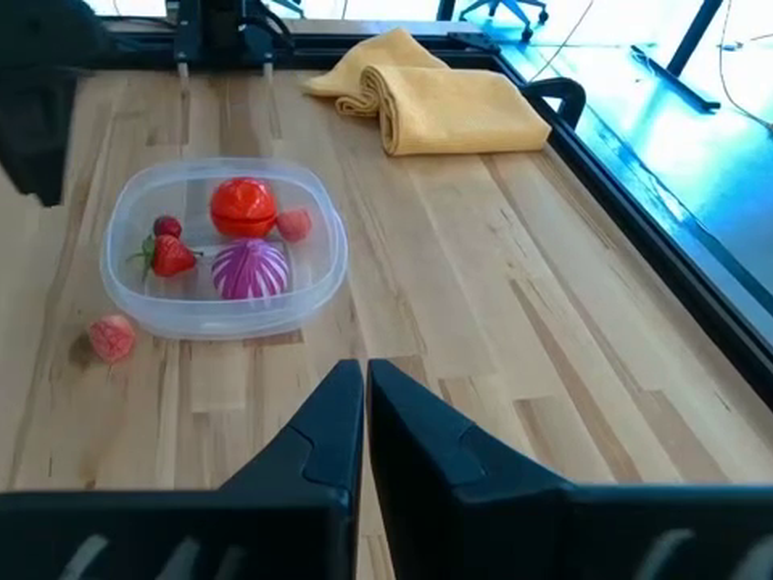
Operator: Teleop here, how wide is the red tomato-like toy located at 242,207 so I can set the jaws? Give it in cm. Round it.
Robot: ~5 centimetres.
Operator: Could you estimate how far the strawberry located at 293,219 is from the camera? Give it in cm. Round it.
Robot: ~45 centimetres.
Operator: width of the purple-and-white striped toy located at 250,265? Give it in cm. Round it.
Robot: ~6 centimetres.
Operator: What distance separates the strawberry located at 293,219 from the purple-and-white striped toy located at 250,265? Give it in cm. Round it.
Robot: ~8 centimetres.
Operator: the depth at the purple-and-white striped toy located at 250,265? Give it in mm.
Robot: ~386 millimetres.
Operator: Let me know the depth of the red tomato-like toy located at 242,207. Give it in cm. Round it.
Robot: ~42 centimetres.
